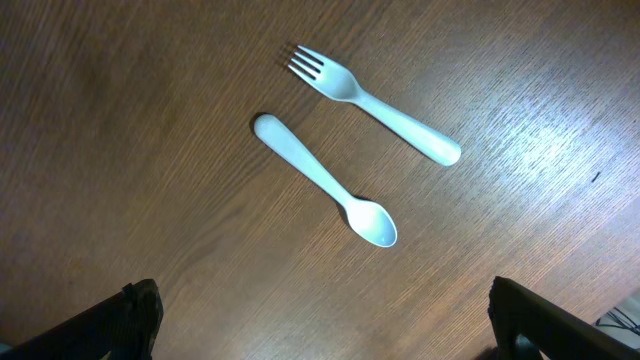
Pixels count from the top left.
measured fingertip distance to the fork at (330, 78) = 193mm
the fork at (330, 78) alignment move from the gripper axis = right by 9mm, up by 37mm
